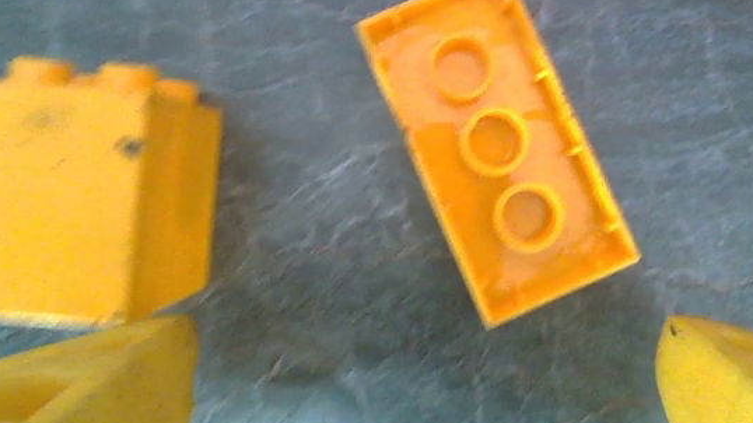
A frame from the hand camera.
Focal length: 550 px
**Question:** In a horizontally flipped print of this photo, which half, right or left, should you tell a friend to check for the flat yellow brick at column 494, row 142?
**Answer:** left

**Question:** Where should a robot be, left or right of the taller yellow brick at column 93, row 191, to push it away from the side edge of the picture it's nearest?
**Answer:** left

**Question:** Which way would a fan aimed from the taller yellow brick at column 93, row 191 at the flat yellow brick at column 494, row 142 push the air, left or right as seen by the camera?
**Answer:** right

